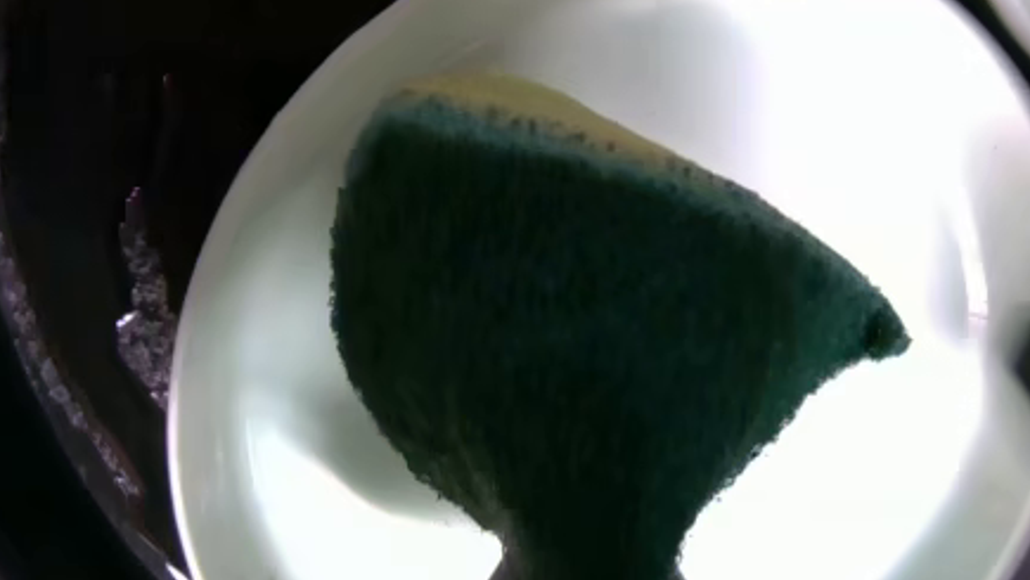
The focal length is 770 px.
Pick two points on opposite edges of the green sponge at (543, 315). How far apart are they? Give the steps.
Actual span ≈ 5.3 cm
Opposite edges: (355, 145), (725, 481)
Span in pixels = √((725 - 355)² + (481 - 145)²) = 500 px
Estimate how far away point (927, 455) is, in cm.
19.0
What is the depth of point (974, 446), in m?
0.19
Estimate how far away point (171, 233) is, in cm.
13.4
